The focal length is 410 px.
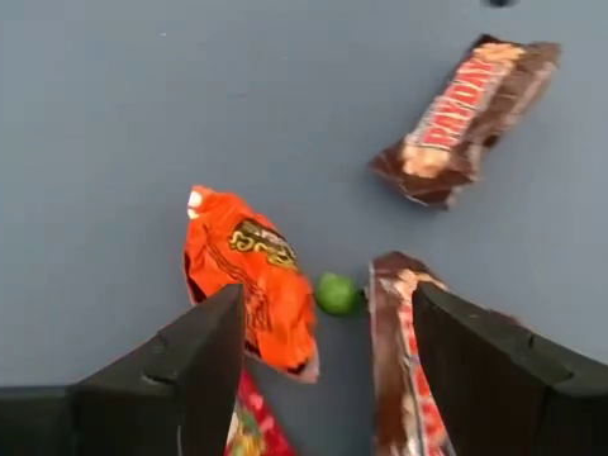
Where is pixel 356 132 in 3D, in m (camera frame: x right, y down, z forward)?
(0.023, -0.042, 0.183)

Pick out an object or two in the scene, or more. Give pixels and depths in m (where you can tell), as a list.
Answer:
- orange packet [250, 275]
- brown bar [397, 355]: 0.118 m

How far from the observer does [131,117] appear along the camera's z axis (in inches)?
6.59

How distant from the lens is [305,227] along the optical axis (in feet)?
0.533

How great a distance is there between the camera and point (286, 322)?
119 mm

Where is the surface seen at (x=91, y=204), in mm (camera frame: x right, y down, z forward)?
(-80, -9, 151)

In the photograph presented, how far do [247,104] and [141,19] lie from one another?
66mm

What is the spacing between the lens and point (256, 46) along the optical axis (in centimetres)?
19.1

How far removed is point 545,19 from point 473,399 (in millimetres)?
238

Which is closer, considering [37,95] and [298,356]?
[298,356]

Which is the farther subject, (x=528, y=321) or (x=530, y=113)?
(x=530, y=113)

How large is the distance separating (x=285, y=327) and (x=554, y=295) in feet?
0.391

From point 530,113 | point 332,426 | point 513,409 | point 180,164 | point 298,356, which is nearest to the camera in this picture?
point 513,409

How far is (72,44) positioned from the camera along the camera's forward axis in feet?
0.575

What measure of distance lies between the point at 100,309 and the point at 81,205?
41 millimetres

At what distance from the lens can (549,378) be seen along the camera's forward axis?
0.062 meters

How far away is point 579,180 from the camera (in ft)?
0.636

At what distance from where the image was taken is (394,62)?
0.201m
